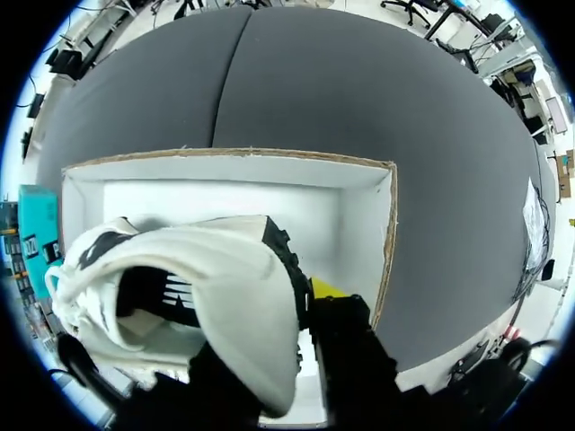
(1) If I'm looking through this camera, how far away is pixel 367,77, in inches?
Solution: Roughly 7.9 in
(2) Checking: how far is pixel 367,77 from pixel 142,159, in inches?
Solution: Roughly 10.9 in
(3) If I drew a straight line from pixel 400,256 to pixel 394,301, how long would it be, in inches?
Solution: Roughly 2.6 in
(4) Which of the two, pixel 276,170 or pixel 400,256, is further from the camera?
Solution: Pixel 400,256
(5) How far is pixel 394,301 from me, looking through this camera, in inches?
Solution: Roughly 8.3 in
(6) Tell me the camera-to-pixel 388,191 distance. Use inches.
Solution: Roughly 4.1 in
